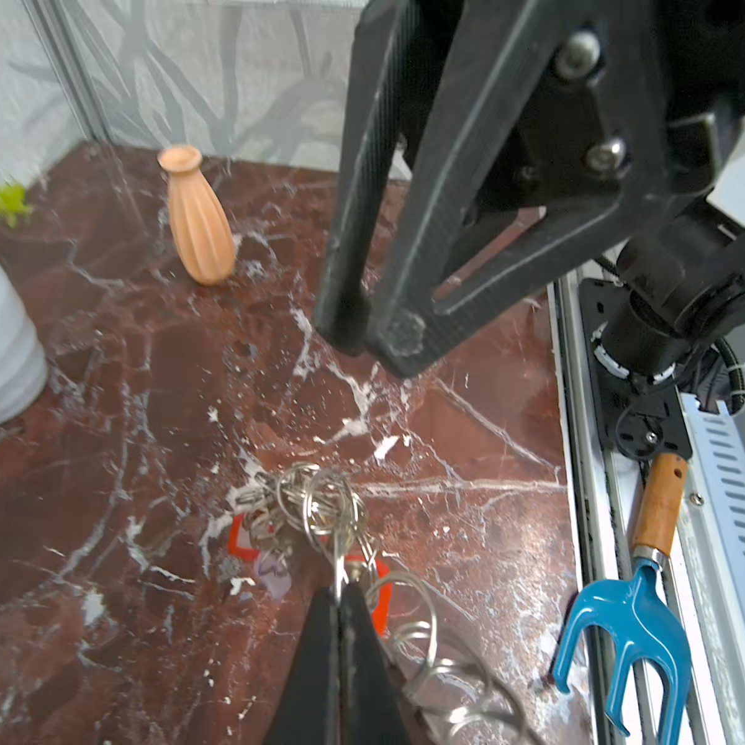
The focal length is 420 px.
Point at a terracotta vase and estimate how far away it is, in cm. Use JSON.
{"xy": [197, 216], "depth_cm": 41.4}
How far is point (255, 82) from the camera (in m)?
0.60
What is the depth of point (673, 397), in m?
0.38
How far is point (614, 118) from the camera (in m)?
0.08
